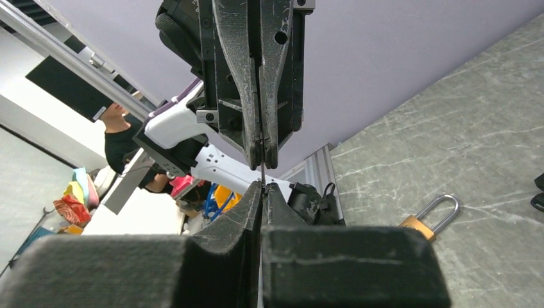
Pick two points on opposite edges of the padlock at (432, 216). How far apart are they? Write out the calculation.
Actual size ≈ 4.6 cm
Endpoints: (424, 208), (444, 227)
Size in pixels = sqrt((444 - 424)^2 + (227 - 208)^2) = 28 px
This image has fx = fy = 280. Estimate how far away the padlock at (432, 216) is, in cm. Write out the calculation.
Distance = focal length * actual size / size in pixels = 280 * 4.6 / 28 = 46.0 cm
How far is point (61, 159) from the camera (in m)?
2.88
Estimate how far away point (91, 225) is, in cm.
241.2
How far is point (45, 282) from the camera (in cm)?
3.0
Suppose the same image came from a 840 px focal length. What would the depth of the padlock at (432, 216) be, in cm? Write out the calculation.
Distance = focal length * actual size / size in pixels = 840 * 4.6 / 28 = 138.0 cm
